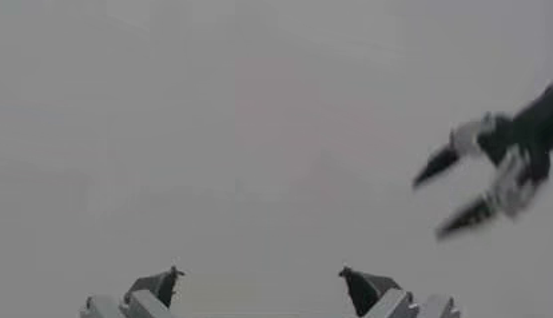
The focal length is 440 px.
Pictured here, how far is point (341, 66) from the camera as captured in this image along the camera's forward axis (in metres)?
0.687

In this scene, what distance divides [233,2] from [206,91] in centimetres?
14.4

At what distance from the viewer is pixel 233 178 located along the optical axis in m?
0.648

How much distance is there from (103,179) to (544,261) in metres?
0.656

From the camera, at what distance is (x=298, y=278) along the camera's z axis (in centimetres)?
63.6

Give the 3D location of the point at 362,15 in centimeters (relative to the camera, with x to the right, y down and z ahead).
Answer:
(13.0, -22.0, 69.9)

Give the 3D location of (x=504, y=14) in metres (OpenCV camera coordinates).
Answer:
(0.351, -0.224, 0.722)

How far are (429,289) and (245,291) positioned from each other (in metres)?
0.268

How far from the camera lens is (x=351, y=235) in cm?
65.3

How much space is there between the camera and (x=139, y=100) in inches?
25.42

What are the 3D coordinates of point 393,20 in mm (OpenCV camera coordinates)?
(178, -212, 704)

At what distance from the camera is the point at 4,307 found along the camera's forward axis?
1.932ft

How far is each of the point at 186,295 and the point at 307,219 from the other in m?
0.208

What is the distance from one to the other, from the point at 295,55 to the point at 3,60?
438 mm

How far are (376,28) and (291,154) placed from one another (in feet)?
0.773

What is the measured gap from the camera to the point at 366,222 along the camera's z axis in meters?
0.659

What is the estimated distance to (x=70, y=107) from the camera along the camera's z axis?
2.073 feet

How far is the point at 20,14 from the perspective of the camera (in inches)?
24.80
